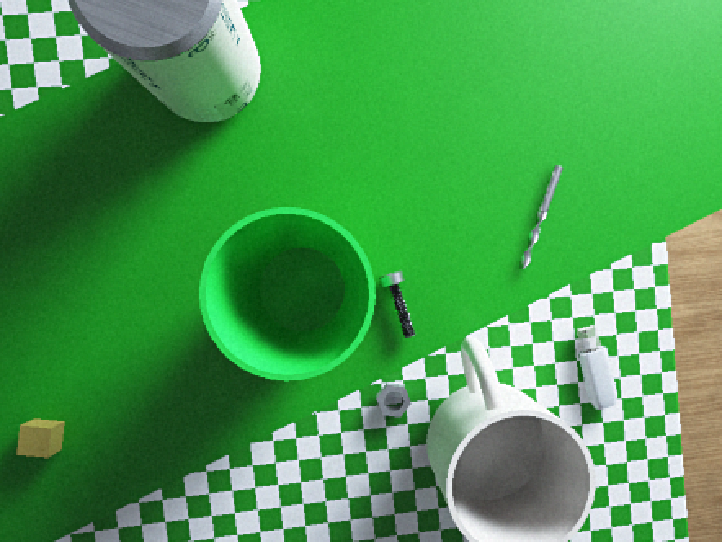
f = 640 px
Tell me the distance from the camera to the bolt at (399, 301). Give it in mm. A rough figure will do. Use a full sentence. The image puts the bolt at (399, 301) at a depth of 393 mm.
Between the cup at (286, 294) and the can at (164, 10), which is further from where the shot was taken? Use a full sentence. Of the can at (164, 10) and the cup at (286, 294), the one with the larger depth is the cup.
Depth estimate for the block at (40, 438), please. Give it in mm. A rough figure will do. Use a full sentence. Looking through the camera, the block at (40, 438) is about 383 mm away.
